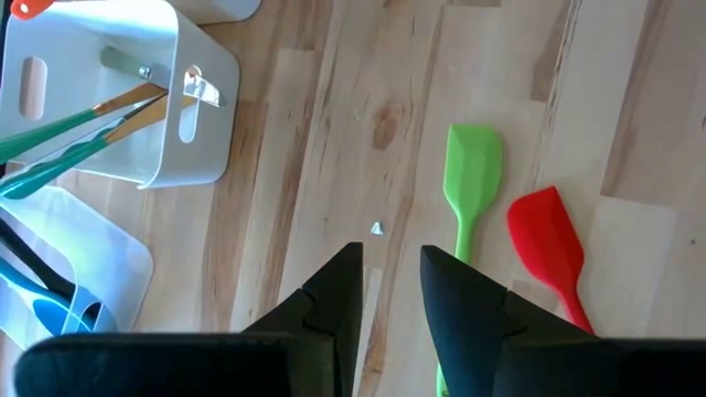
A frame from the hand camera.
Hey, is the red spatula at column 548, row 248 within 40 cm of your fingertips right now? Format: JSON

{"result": true}

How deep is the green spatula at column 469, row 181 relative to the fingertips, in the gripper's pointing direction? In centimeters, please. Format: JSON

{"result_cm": 15.1}

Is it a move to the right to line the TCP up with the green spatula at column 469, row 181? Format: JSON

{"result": true}

